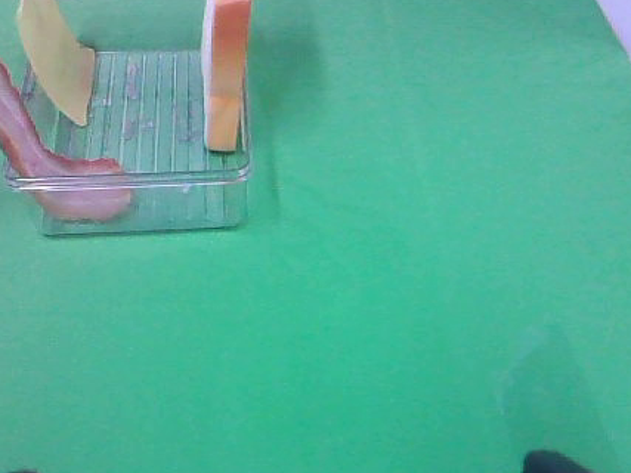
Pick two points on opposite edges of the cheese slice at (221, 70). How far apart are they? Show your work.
Actual size ~ 2.4 cm
Edge pixels: (203, 69), (244, 73)
Size in the image = sqrt((244 - 203)**2 + (73 - 69)**2) = 41 px
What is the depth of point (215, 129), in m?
0.46
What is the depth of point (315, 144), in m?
0.48
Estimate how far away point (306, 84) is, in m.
0.52
